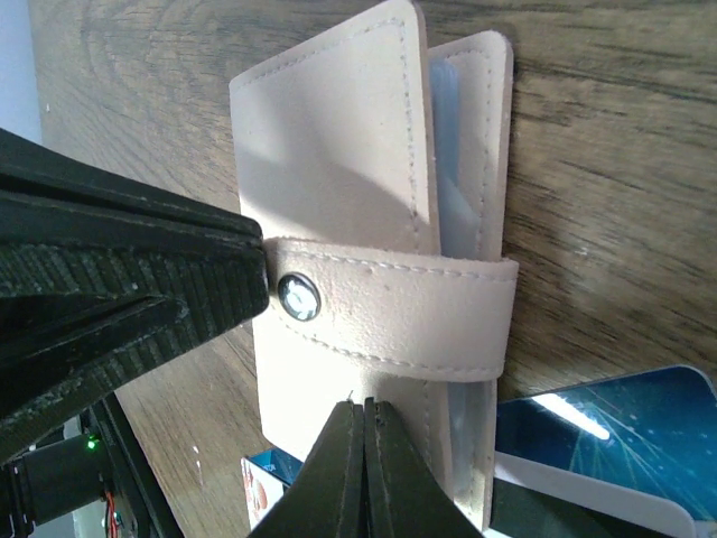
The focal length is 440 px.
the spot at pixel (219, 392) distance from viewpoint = 20 cm
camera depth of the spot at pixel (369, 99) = 8 cm
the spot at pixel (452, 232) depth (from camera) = 8 cm
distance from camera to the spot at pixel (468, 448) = 9 cm
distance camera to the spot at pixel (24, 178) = 7 cm
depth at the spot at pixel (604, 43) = 7 cm
